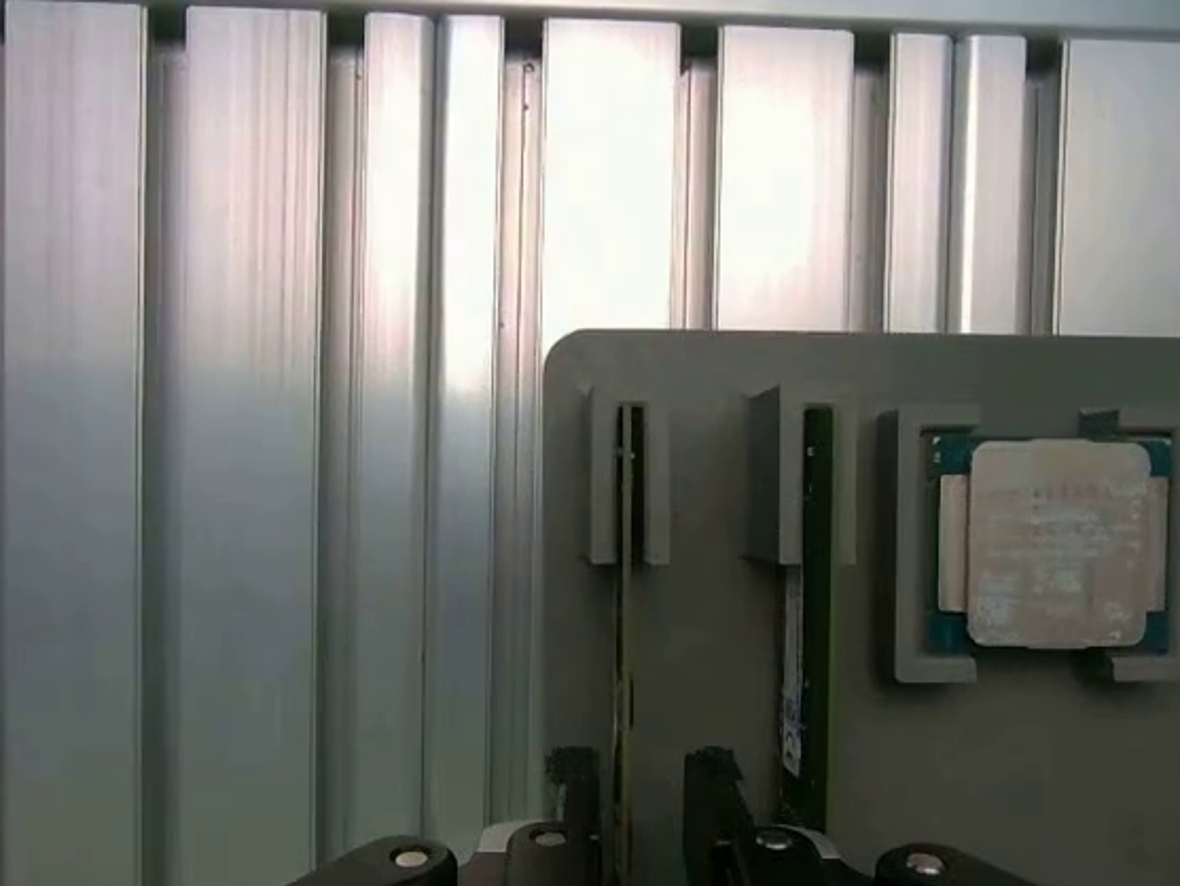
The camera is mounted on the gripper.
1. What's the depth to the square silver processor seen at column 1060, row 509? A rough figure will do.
The distance between the lens and the square silver processor seen at column 1060, row 509 is 17cm.
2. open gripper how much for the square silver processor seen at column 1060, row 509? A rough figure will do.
The width of the square silver processor seen at column 1060, row 509 is 4cm.
